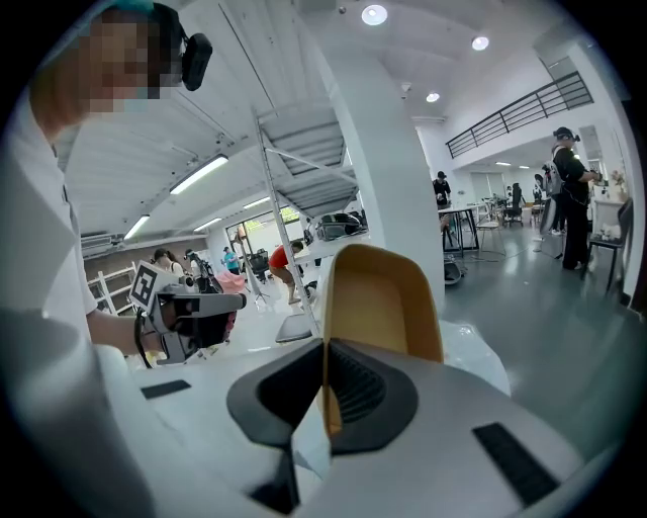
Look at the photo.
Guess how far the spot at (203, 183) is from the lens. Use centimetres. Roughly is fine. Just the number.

253

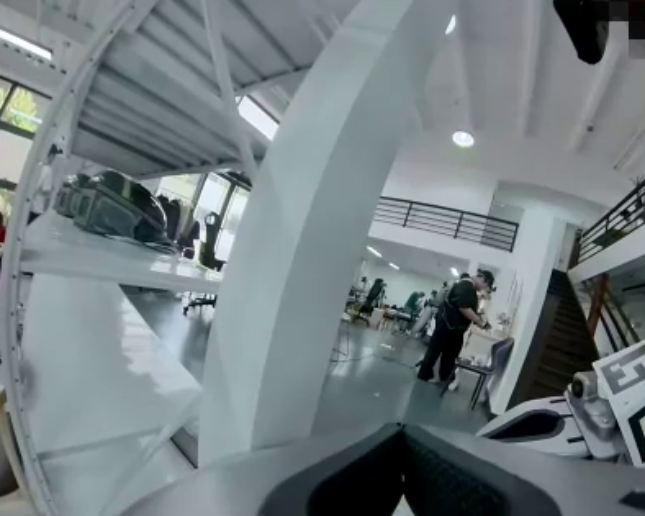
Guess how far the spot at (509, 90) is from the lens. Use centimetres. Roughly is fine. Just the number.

416

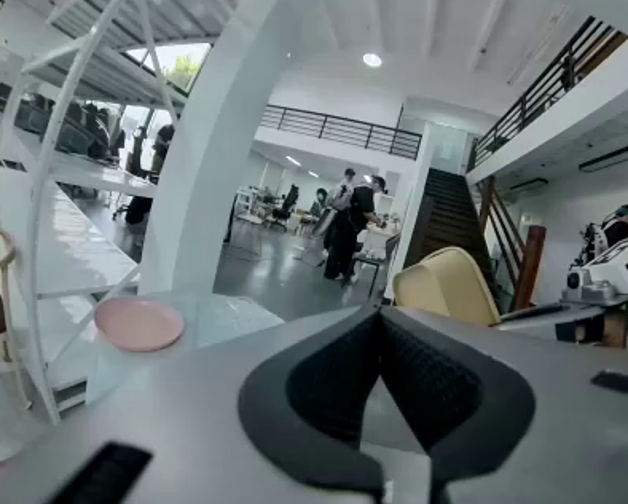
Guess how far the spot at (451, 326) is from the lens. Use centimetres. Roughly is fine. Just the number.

9

